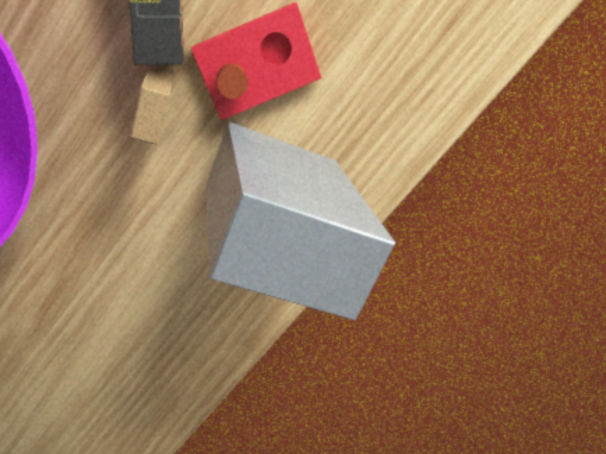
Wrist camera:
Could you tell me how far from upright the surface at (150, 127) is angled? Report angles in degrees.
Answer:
90
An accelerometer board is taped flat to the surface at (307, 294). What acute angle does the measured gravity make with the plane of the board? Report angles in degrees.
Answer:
90
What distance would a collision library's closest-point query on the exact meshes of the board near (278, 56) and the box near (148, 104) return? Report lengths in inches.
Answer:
0.6
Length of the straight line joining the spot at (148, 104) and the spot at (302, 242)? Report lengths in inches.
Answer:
4.4
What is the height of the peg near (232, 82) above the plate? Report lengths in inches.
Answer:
0.5
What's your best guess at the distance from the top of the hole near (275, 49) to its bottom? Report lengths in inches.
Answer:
0.3
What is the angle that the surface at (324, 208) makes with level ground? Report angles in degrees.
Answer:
90
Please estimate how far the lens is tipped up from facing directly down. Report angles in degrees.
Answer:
25
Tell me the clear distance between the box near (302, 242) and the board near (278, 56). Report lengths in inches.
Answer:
0.2
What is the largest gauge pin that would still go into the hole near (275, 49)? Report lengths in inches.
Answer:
0.7
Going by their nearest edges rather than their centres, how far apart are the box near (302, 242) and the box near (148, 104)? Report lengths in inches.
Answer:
1.5
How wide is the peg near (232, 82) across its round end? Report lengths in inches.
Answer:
0.7
